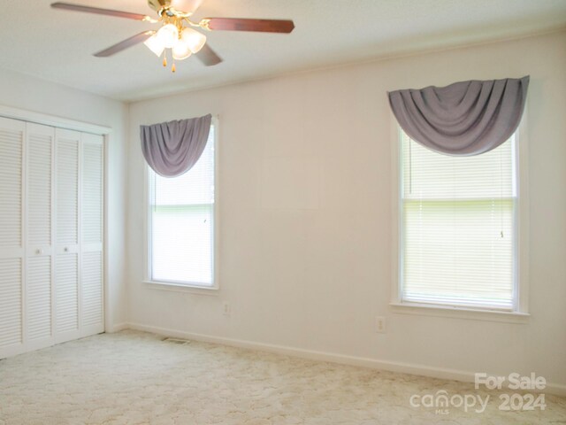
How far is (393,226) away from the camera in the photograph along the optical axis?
128 inches

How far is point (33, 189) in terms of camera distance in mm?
3771

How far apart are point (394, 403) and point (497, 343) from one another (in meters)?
0.92

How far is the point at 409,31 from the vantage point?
2.86 metres

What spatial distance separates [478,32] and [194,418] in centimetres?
325

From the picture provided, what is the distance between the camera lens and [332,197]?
347cm

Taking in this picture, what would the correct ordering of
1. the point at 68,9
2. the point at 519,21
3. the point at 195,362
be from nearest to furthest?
the point at 68,9
the point at 519,21
the point at 195,362

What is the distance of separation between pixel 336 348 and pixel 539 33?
2.86 m

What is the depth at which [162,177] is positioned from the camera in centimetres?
439

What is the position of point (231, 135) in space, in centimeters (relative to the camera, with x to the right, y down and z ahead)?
(-51, -76, 396)

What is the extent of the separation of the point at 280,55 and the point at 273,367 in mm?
2575

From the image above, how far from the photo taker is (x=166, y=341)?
161 inches

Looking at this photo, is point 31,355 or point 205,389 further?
point 31,355

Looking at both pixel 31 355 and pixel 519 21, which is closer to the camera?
pixel 519 21

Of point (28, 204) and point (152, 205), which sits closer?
point (28, 204)

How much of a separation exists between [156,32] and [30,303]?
296 cm

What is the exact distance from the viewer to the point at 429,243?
317cm

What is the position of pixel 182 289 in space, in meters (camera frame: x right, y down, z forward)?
(-1.06, 0.80, 4.22)

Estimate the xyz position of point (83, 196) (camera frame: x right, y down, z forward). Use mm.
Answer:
(-2099, -172, 4223)

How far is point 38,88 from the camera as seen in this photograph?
3.79 metres

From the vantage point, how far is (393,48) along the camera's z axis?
3145 mm

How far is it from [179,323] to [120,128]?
2.29m

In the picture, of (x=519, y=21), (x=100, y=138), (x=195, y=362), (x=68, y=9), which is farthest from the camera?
(x=100, y=138)
